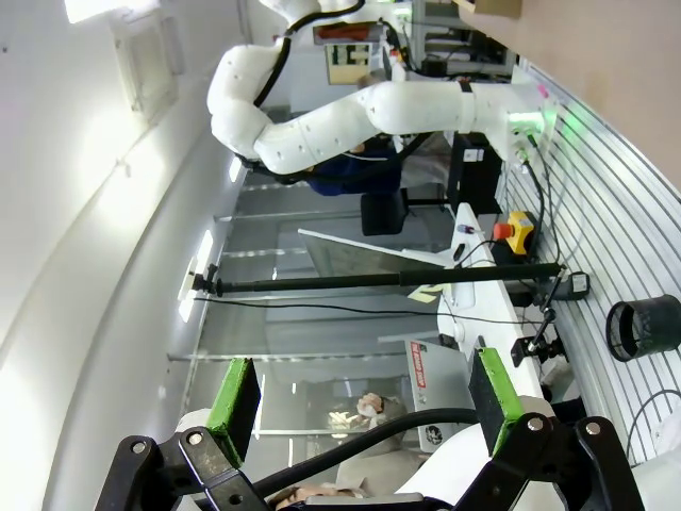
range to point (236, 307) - 3.36 metres.
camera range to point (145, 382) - 2.32 metres.
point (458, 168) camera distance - 2.23 metres.
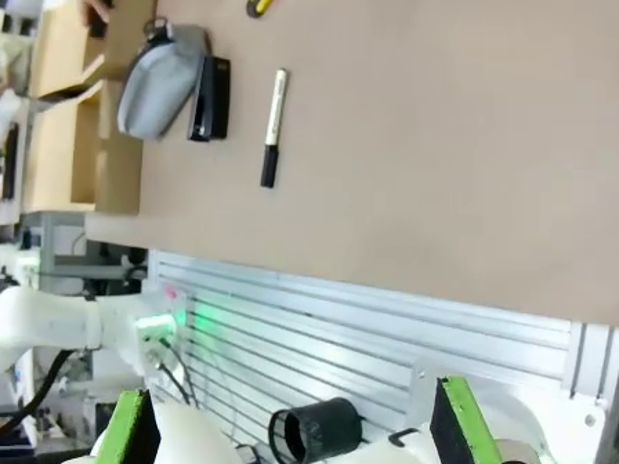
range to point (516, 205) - 0.35 metres.
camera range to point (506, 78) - 0.36 metres.
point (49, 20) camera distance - 1.05 metres.
